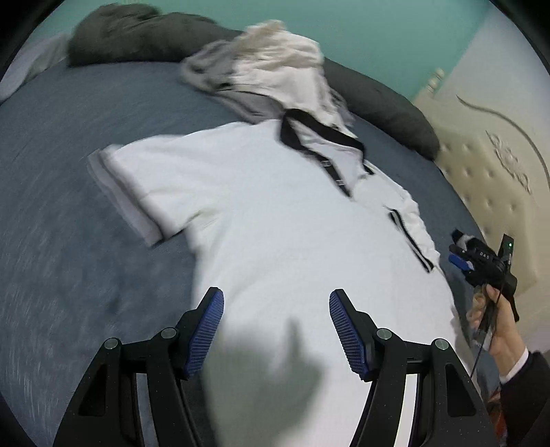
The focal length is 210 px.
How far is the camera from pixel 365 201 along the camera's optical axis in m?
0.33

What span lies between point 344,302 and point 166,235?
143 mm

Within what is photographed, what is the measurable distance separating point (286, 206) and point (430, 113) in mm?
1045

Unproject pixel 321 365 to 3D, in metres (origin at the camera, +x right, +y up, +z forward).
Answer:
(0.040, -0.112, 0.156)

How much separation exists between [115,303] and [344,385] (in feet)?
0.66

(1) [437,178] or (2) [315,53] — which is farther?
(1) [437,178]

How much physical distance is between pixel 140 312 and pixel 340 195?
284 millimetres

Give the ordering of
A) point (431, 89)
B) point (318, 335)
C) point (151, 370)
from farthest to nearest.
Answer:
1. point (431, 89)
2. point (318, 335)
3. point (151, 370)

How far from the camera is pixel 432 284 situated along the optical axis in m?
0.30

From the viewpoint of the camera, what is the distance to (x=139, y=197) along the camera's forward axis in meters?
0.16

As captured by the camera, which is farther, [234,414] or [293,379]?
[293,379]

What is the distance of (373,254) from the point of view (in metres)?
0.26

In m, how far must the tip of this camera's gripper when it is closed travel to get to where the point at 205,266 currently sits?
0.06

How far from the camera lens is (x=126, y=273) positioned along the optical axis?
0.13 m

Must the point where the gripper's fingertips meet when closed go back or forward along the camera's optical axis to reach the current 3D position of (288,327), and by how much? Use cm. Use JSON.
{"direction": "forward", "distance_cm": 3.4}

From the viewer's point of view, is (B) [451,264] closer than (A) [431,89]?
Yes

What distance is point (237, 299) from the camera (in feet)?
0.52

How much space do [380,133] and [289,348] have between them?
752mm

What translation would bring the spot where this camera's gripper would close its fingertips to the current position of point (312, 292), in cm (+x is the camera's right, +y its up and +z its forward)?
(3.5, -1.9, 6.2)

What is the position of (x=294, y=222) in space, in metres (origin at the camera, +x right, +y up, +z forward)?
(0.020, 0.013, 0.229)

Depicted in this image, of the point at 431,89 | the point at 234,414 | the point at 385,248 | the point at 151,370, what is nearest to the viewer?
the point at 151,370

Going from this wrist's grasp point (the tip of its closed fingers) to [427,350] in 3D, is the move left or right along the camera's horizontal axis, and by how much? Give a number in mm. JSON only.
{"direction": "right", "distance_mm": 58}

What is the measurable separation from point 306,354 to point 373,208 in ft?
0.87

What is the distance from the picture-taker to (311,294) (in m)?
0.19

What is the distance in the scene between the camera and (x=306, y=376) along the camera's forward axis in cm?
14.5

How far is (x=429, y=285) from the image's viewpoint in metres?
0.29

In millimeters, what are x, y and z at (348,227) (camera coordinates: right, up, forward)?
(95, 9, 268)
